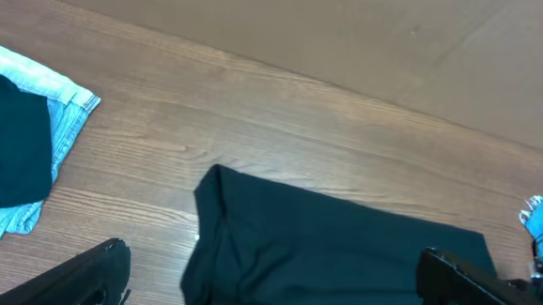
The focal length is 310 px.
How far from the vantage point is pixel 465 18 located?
54.5cm

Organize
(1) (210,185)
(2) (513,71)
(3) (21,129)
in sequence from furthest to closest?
1. (2) (513,71)
2. (1) (210,185)
3. (3) (21,129)

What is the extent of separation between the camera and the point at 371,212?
64.7cm

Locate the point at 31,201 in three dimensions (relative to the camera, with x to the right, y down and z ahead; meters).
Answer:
(-0.364, 0.074, 0.465)

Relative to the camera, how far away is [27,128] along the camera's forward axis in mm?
458

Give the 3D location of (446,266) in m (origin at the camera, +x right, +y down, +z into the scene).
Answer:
(0.046, 0.030, 0.080)

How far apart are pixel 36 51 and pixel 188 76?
0.28 metres

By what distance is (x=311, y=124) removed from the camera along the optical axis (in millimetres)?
694

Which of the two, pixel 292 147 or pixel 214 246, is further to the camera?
pixel 292 147

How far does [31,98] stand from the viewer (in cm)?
46.3

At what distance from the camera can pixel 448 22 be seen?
1.822 ft

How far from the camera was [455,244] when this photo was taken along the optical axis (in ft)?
2.21

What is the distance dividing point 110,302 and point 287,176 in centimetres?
54.6

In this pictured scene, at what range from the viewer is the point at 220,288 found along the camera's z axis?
511 mm

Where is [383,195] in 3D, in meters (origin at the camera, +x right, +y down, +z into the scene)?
(0.250, 0.096, 0.675)

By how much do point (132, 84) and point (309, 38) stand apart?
1.229 feet

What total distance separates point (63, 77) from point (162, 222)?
0.31 m

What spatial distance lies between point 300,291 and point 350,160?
297 millimetres

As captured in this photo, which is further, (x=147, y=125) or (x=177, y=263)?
(x=147, y=125)

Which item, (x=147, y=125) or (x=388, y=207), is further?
(x=388, y=207)

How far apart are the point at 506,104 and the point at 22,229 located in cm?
101.8

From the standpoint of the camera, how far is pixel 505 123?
79.3cm

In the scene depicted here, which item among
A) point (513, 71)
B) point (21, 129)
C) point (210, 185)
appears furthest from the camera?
point (513, 71)
